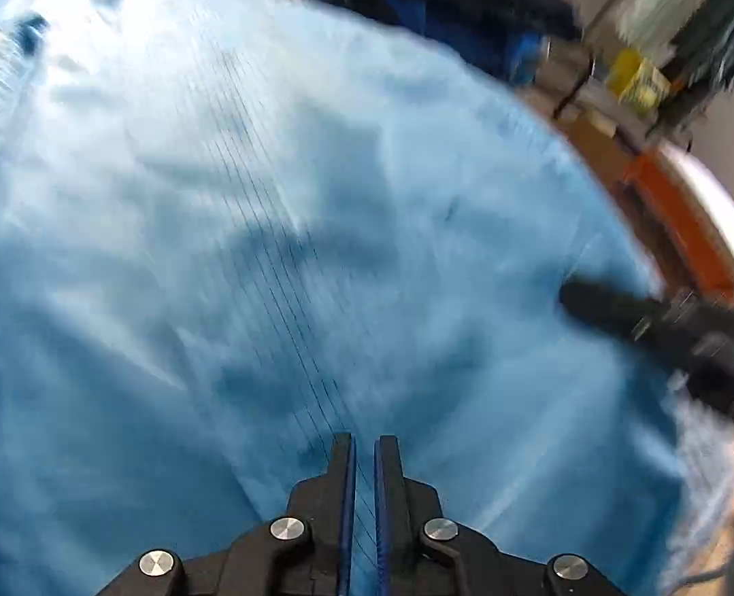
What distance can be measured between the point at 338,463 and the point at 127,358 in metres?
0.092

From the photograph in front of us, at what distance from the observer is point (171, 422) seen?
132 millimetres

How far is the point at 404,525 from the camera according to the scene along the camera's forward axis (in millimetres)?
77

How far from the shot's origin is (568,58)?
180.7 centimetres

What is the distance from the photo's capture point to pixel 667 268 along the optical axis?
143.1 cm

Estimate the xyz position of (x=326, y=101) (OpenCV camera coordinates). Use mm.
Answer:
(-26, -130, 256)

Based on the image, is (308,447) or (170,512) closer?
(170,512)

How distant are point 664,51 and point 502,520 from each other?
262.1 cm

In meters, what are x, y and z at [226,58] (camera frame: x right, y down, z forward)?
(-0.102, -0.182, 0.266)

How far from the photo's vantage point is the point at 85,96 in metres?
0.203

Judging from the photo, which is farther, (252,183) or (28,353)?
(252,183)

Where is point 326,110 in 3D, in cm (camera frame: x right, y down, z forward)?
(-2.5, -12.0, 24.9)

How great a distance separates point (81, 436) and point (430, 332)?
0.144 meters

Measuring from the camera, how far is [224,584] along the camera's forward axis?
0.056 metres

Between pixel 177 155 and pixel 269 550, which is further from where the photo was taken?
pixel 177 155

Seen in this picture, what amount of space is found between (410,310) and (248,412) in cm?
8.1

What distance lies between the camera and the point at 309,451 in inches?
5.49

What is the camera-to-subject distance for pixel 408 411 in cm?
15.7

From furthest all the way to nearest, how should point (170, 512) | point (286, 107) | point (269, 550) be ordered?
point (286, 107)
point (170, 512)
point (269, 550)

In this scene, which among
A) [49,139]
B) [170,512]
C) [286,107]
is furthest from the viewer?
[286,107]

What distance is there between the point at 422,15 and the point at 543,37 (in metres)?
0.158

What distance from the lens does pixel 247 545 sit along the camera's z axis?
0.220ft

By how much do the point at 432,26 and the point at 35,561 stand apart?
50.9 centimetres
